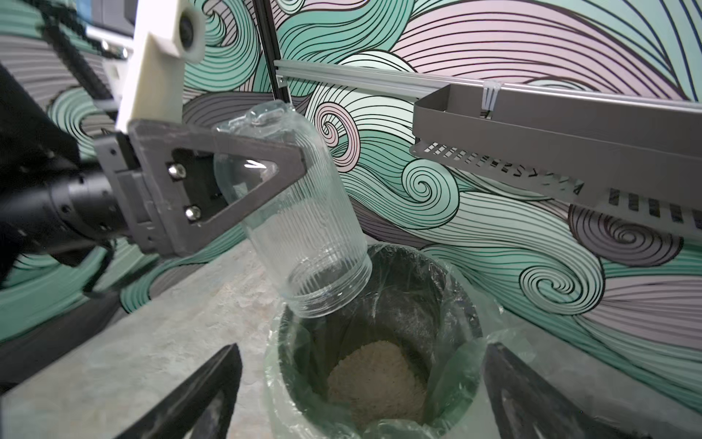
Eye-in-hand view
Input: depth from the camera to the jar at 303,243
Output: 16.7 centimetres.
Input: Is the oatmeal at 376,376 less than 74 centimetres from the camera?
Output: Yep.
